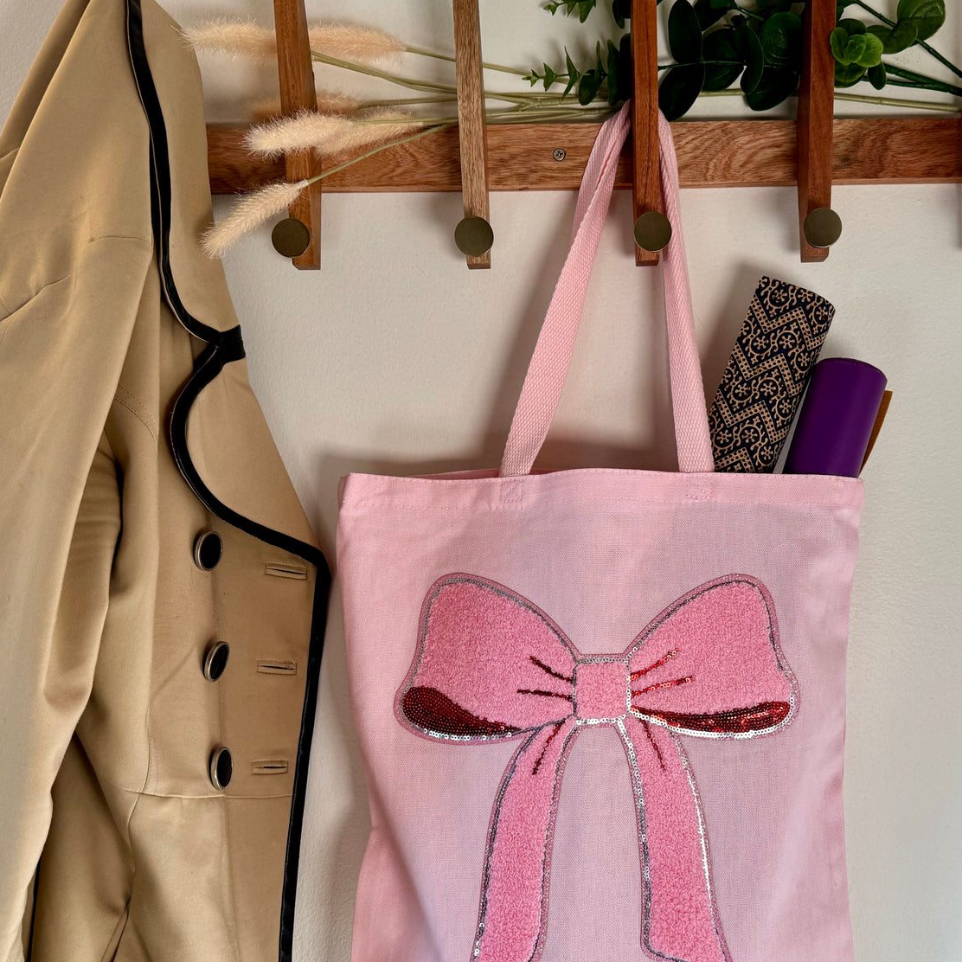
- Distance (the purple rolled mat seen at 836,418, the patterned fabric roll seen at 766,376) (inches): 2.3
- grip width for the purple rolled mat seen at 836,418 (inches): 2.0
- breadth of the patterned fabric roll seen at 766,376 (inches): 2.3
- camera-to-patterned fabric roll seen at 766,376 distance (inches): 35.2
